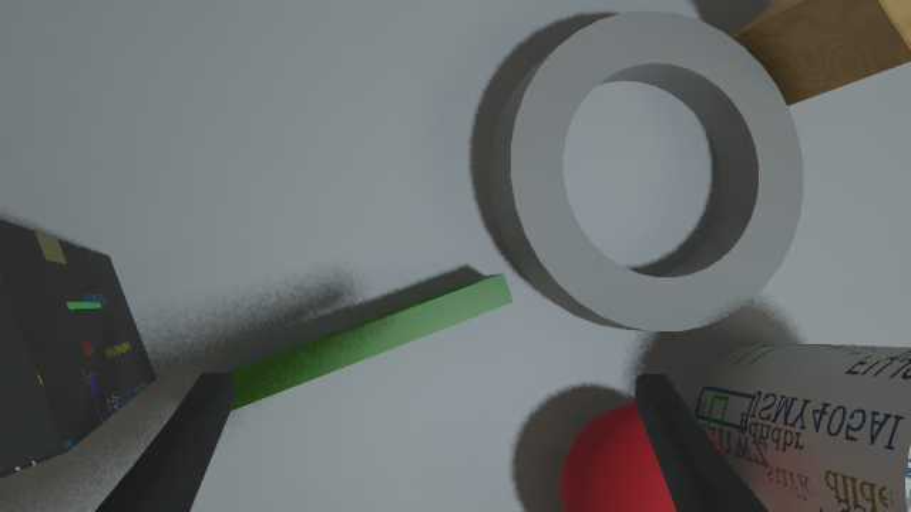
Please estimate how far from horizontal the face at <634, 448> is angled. About 50°.
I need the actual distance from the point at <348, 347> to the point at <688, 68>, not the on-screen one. About 155 millimeters.
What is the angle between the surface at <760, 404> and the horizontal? About 88°.
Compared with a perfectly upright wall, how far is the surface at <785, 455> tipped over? About 1°.
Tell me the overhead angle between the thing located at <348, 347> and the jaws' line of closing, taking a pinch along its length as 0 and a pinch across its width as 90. About 20°.
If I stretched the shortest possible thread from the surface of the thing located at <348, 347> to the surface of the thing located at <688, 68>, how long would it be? About 12 millimeters.
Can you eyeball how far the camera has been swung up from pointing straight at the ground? About 15°.
